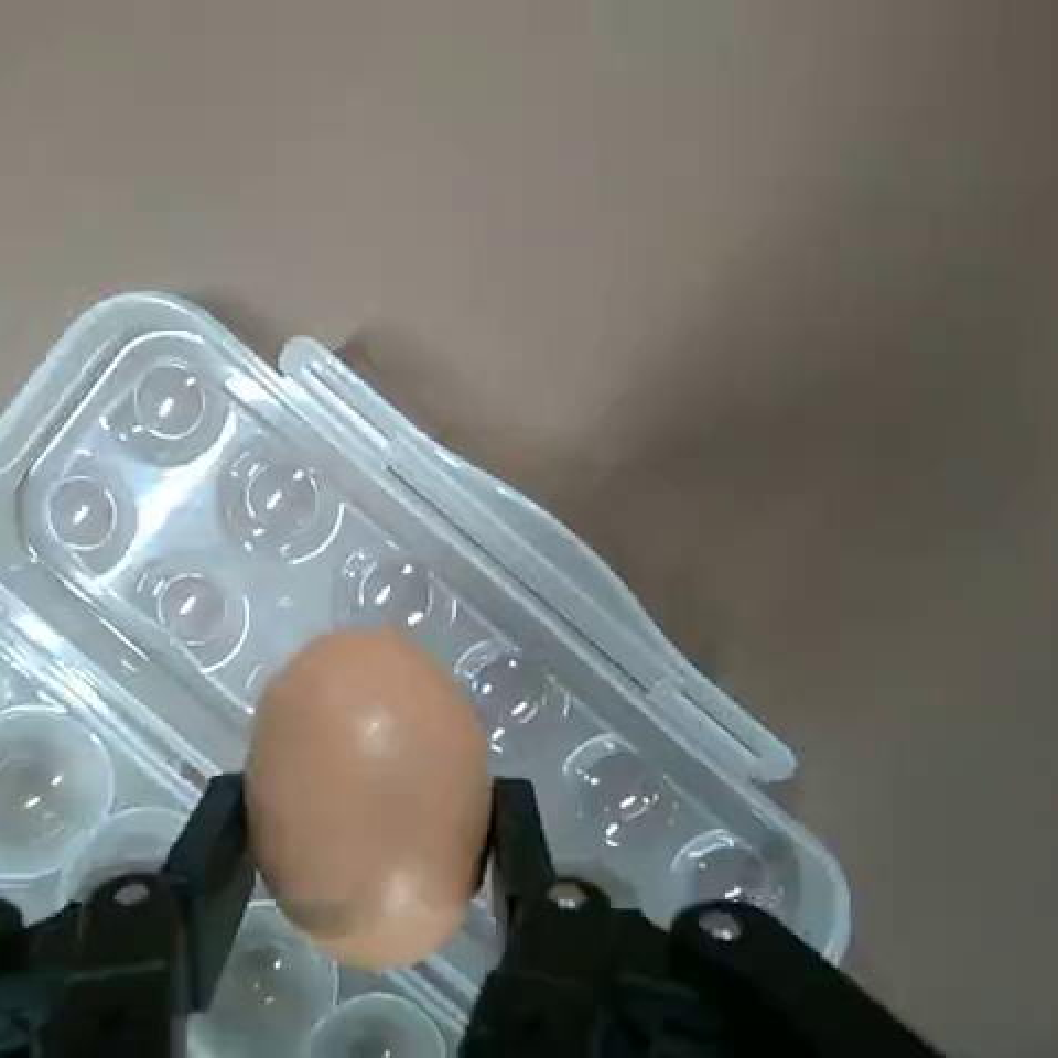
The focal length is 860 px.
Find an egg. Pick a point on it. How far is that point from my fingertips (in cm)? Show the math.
Where the fingertips would meet: at (375, 818), depth ≈ 15.6 cm
Egg: at (364, 765), depth ≈ 14.2 cm
Forward = object depth − fingertip depth = 14.2 − 15.6 = -1.4 cm
Right of the fingertips ≈ -0.1 cm
Down from the fingertips ≈ -1.3 cm
Distance = √(forward² + right² + down²) = √((-1.4)² + (-0.1)² + (-1.3)²) = 1.9 cm
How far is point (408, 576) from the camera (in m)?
0.274
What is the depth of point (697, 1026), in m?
0.095
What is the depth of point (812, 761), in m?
0.273
